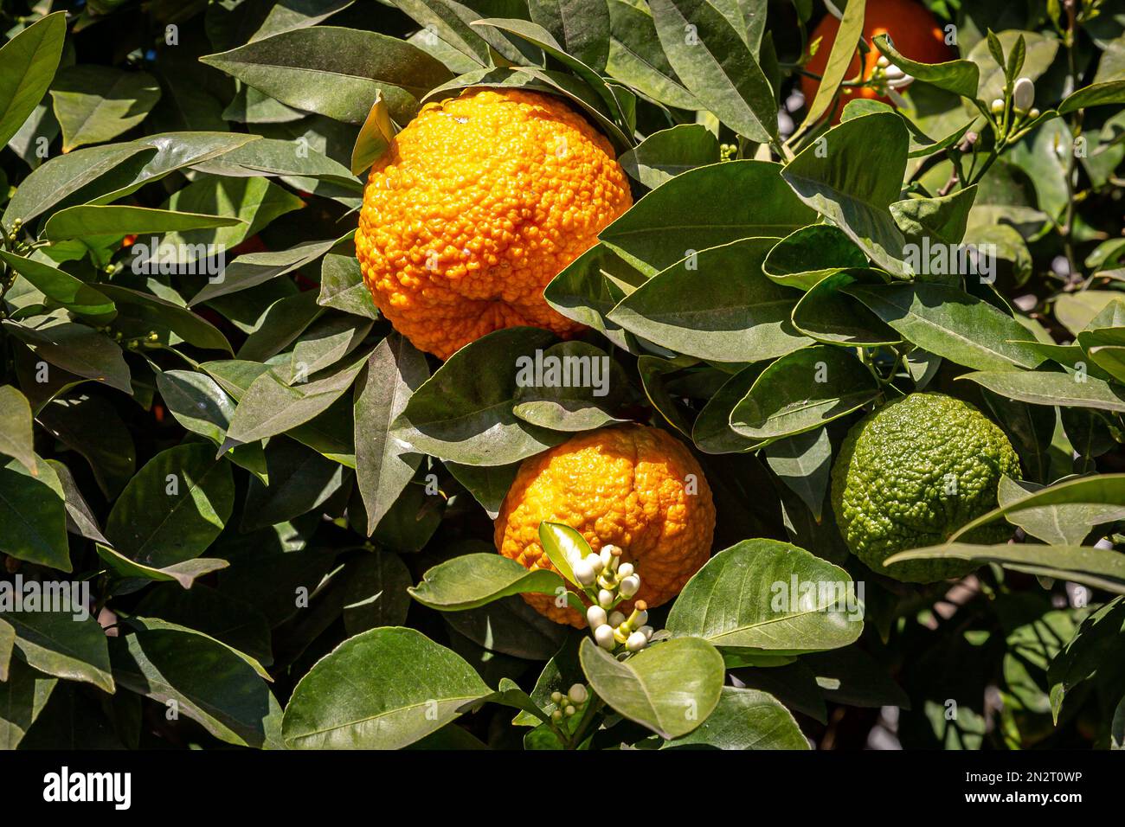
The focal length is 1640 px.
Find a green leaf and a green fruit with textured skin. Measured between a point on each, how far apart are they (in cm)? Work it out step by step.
Green leaf: pixel (334, 71), depth ~ 58.0 cm
Green fruit with textured skin: pixel (921, 482), depth ~ 52.9 cm
Offset in the image plane ~ 24.3 cm
Depth offset = 58.0 - 52.9 = 5.1 cm
Straight-line distance = sqrt(offset in the image plane**2 + depth offset**2) = sqrt(24.3**2 + 5.1**2) = 24.8 cm
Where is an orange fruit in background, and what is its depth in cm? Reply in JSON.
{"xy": [484, 215], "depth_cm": 53.0}
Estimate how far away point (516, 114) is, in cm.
54.8
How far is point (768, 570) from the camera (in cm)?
53.7
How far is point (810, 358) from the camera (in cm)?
55.2
